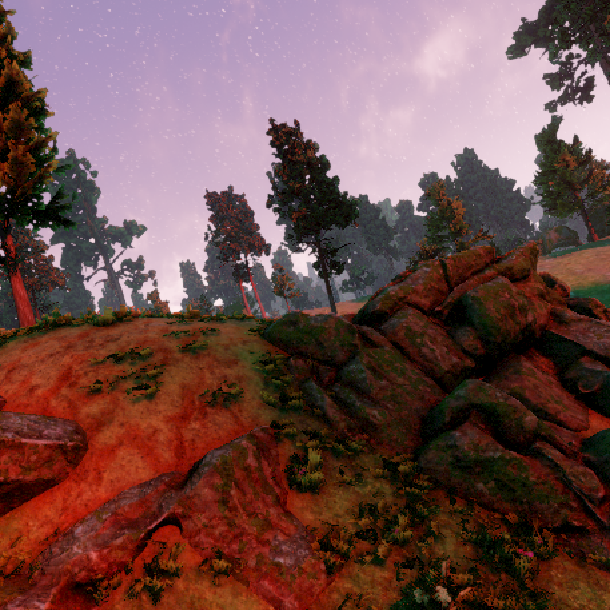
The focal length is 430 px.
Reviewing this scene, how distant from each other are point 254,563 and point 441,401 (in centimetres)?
530

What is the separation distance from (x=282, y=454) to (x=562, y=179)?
62.1 m

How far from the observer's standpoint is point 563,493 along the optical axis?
665 centimetres

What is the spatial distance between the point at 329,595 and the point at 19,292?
1276 centimetres

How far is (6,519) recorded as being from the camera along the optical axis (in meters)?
5.52

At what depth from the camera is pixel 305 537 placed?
589cm

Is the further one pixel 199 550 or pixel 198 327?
pixel 198 327

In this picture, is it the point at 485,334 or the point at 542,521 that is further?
the point at 485,334

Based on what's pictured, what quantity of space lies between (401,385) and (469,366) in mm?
2143

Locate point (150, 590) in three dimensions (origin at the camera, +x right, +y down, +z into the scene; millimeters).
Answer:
(-1972, 3631, 5042)

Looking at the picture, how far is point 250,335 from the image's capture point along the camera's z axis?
10468 millimetres

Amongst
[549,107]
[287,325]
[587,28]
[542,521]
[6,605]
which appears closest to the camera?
[6,605]

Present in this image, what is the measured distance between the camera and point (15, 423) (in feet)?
20.0

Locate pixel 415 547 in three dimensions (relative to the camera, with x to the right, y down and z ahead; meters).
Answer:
(1.61, 3.57, 6.10)

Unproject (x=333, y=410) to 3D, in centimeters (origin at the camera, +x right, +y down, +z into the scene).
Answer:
(52, 208, 824)

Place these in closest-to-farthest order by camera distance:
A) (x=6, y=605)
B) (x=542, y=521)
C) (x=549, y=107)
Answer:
(x=6, y=605) < (x=542, y=521) < (x=549, y=107)

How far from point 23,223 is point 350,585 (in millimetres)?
14230

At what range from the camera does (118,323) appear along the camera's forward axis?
10.3m

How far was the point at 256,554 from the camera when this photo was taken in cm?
549

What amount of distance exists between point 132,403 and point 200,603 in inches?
138

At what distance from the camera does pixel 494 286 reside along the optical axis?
1113 centimetres

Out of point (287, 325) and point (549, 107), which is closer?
point (287, 325)

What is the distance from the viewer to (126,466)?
20.6ft
